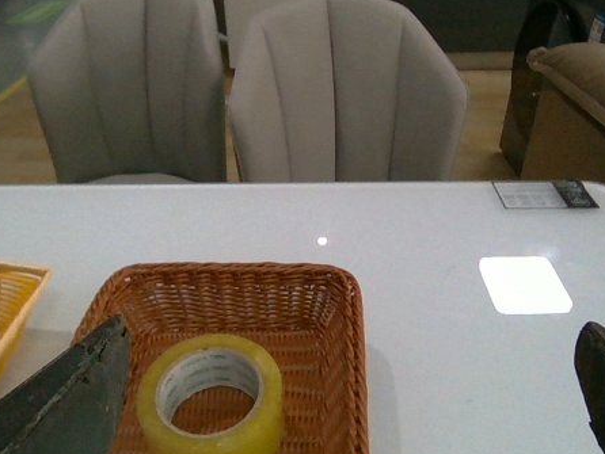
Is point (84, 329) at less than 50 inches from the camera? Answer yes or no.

yes

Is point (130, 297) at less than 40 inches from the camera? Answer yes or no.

yes

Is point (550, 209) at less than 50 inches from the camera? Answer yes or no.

yes

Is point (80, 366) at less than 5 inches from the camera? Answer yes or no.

yes

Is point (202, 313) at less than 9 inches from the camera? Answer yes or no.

no

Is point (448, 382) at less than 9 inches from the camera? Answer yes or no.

no

